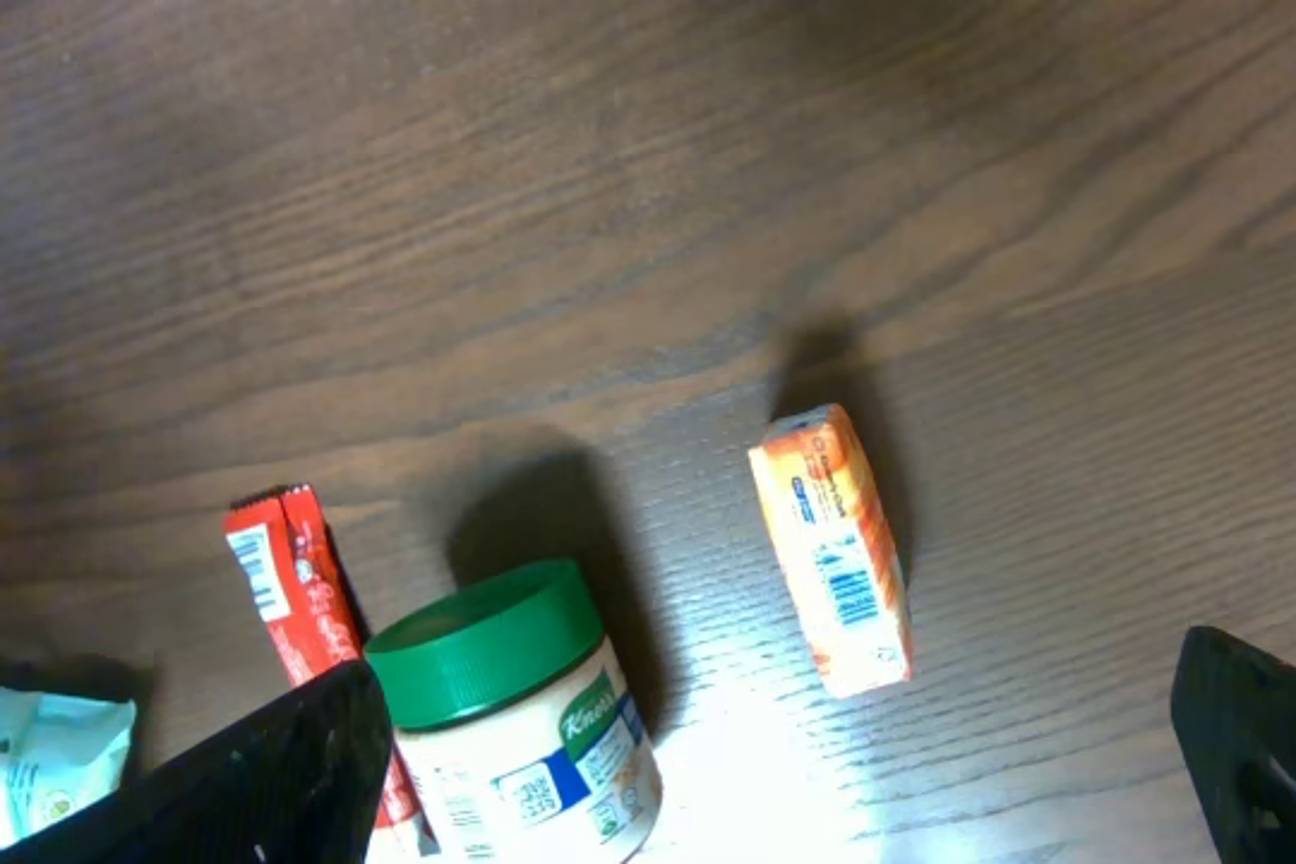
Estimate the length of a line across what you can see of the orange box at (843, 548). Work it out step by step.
True size: about 3.0 cm
Opposite edges: (782, 568), (888, 535)
Size in the image = sqrt((888 - 782)^2 + (568 - 535)^2) = 111 px
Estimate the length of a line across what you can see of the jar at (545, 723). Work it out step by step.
True size: about 6.2 cm
Opposite edges: (411, 778), (624, 691)
Size in the image = sqrt((624 - 411)^2 + (778 - 691)^2) = 230 px
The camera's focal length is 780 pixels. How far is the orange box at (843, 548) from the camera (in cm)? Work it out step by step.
Distance = focal length * true size / size in the image = 780 * 3.0 / 111 = 21.1 cm
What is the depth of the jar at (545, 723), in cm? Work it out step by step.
Distance = focal length * true size / size in the image = 780 * 6.2 / 230 = 21.0 cm
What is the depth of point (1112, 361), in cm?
24.8
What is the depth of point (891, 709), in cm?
26.7
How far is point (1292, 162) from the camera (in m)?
0.237
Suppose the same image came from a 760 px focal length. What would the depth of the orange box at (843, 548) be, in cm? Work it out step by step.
Distance = focal length * true size / size in the image = 760 * 3.0 / 111 = 20.5 cm
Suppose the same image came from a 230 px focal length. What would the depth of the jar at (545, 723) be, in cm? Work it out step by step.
Distance = focal length * true size / size in the image = 230 * 6.2 / 230 = 6.2 cm
